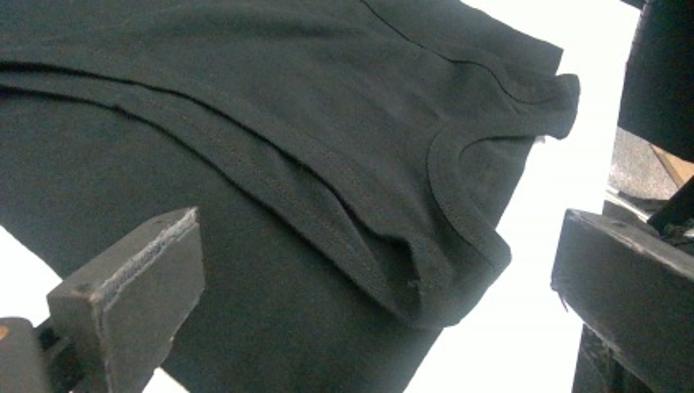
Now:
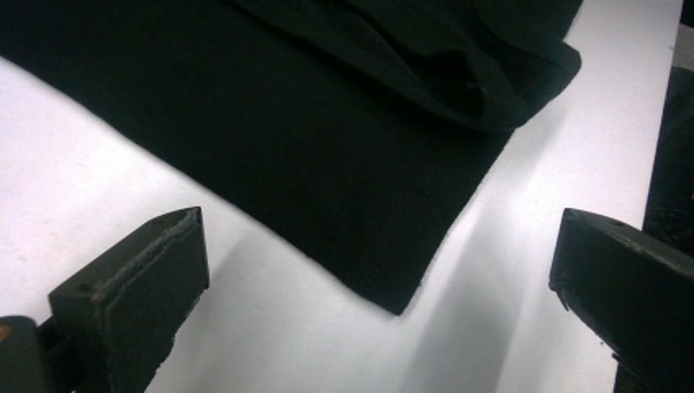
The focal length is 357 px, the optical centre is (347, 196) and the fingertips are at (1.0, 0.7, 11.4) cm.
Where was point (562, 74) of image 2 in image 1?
[492, 273]
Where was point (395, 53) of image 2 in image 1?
[351, 227]
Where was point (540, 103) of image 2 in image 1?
[472, 303]
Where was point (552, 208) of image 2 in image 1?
out of view
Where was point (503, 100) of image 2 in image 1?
[438, 299]
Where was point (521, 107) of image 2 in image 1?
[454, 307]
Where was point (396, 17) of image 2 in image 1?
[357, 187]
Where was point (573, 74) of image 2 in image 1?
[502, 270]
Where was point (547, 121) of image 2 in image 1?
[480, 312]
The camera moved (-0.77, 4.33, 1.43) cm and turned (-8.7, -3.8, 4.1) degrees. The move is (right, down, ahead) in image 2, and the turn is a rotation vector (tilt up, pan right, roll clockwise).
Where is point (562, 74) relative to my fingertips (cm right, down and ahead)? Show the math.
Match in image 1: (492, 273)
Lens distortion: small
Without the rotation = (492, 273) rotated by (8.7, 3.8, -4.1) degrees = (521, 208)
Parallax in y = 208 - 74 = 134 px
Pixels from centre = 208 - 196 = 12 px
Depth = (focal length * move down - pixels from centre * move ahead) / parallax = (357 * 4.33 - 12 * 1.43) / 134 = (1545.81 - 17.16) / 134 = 1528.65 / 134 = 11.4 cm
Right of the camera ≈ 7.0 cm
Down from the camera ≈ -4.0 cm
From the fingertips = (right, down, depth) - fingertips = (7.0, -4.0, 11.4) - (1.0, 0.7, 11.4) = (6.0, -4.7, 0.0) cm
Between the fingers? no
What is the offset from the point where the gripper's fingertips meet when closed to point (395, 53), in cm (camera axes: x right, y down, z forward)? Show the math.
Match in image 1: (351, 227)
Lens distortion: small
Without the rotation = (351, 227) rotated by (8.7, 3.8, -4.1) degrees = (375, 172)
Parallax in y = 172 - 53 = 119 px
Pixels from centre = 172 - 196 = -24 px
Depth = (focal length * move down - pixels from centre * move ahead) / parallax = (357 * 4.33 - (-24) * 1.43) / 119 = (1545.81 - (-34.32)) / 119 = 1580.13 / 119 = 13.3 cm
Right of the camera = (x - centre x) * depth / focal length = (395 - 347) * 13.3 / 357 = 1.8 cm
Down from the camera = (y - centre y) * depth / focal length = (53 - 196) * 13.3 / 357 = -5.3 cm
From the fingertips = (right, down, depth) - fingertips = (1.8, -5.3, 13.3) - (1.0, 0.7, 11.4) = (0.8, -6.0, 1.9) cm
Between the fingers? no
